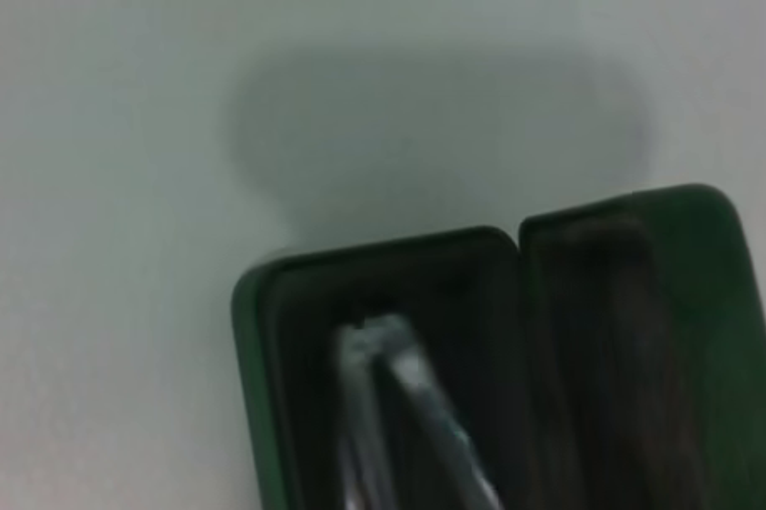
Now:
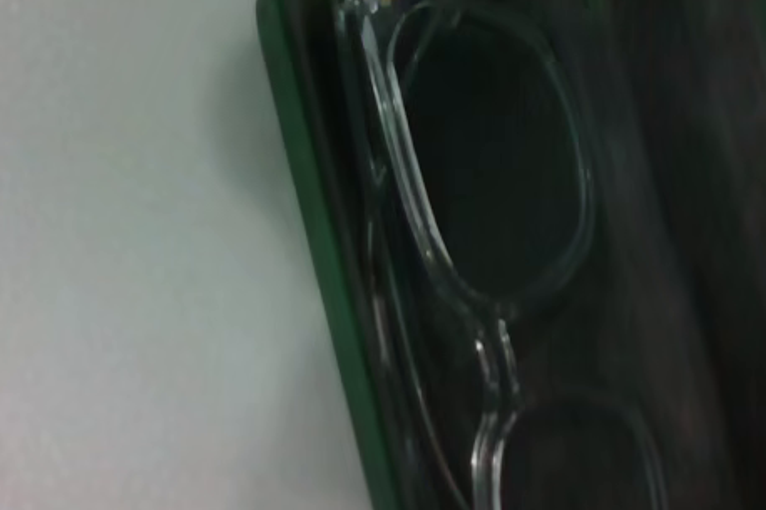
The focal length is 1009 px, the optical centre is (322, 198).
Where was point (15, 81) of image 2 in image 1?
[0, 379]
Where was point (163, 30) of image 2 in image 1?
[141, 326]
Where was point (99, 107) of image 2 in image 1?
[76, 402]
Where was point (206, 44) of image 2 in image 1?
[181, 337]
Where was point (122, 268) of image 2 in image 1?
out of view
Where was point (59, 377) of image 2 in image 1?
out of view
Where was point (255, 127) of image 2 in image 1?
[221, 417]
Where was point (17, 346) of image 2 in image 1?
out of view
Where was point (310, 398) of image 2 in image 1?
out of view
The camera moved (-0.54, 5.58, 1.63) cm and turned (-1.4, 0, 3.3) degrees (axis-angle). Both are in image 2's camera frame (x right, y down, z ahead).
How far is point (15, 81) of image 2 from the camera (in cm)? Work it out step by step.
Match in image 1: (0, 379)
Lens distortion: small
With the camera's turn undone = (0, 379) rotated by (1.4, 0, -3.3) degrees = (12, 372)
Disparity in y = 372 - 81 = 291 px
Pixels from centre = 372 - 198 = 174 px
Depth = (focal length * move down - pixels from centre * move ahead) / disparity = (1009 * 5.58 - 174 * 1.63) / 291 = (5630.22 - 283.62) / 291 = 5346.6 / 291 = 18.4 cm
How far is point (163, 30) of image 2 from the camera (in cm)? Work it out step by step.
Match in image 1: (141, 326)
Lens distortion: small
With the camera's turn undone = (141, 326) rotated by (1.4, 0, -3.3) degrees = (148, 311)
Disparity in y = 311 - 30 = 281 px
Pixels from centre = 311 - 198 = 113 px
Depth = (focal length * move down - pixels from centre * move ahead) / disparity = (1009 * 5.58 - 113 * 1.63) / 281 = (5630.22 - 184.19) / 281 = 5446.03 / 281 = 19.4 cm
